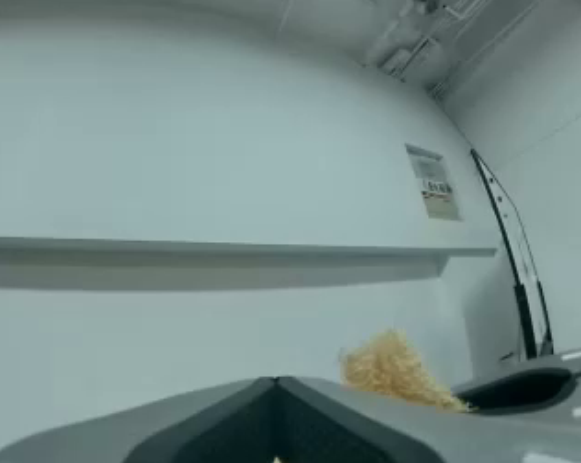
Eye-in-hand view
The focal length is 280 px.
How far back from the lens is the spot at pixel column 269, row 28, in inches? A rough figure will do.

around 61 in

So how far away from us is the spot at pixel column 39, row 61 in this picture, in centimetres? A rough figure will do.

around 84 cm

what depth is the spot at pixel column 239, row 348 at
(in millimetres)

around 996 mm

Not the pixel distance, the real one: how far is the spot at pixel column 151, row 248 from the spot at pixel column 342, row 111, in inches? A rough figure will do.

around 49 in

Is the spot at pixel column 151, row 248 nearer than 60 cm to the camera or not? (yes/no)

no

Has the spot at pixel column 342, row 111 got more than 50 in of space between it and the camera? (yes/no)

yes

